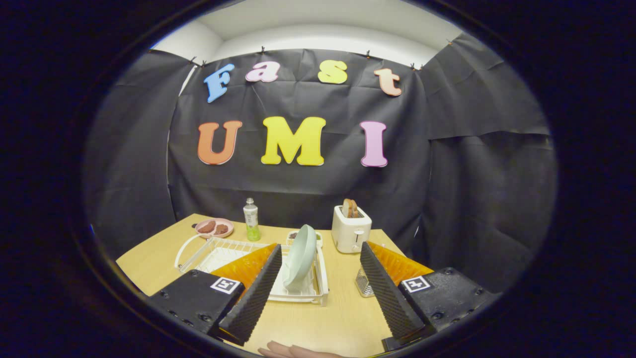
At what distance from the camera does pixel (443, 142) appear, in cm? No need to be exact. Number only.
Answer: 73
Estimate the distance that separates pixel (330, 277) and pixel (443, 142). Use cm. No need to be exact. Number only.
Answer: 99
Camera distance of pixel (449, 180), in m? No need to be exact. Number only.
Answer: 0.69
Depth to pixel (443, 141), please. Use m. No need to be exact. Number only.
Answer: 0.72
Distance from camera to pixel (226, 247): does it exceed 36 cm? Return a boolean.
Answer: true
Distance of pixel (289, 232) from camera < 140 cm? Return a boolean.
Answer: true
